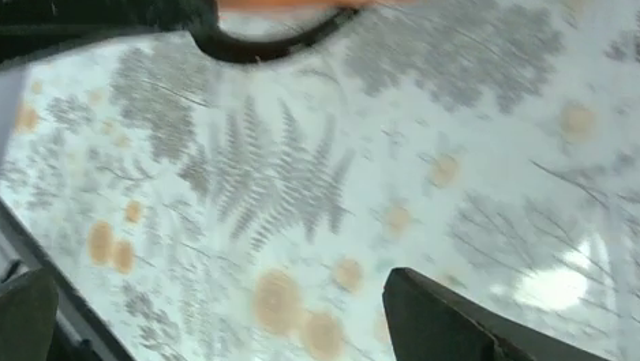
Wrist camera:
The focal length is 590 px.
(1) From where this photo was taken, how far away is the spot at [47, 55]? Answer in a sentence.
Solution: That's 0.146 m.
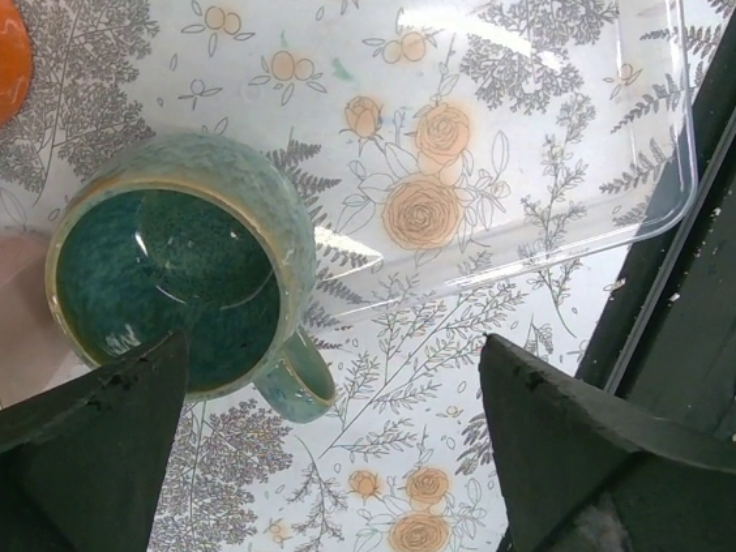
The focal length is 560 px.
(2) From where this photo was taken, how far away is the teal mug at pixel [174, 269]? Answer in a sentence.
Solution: That's 0.281 m.
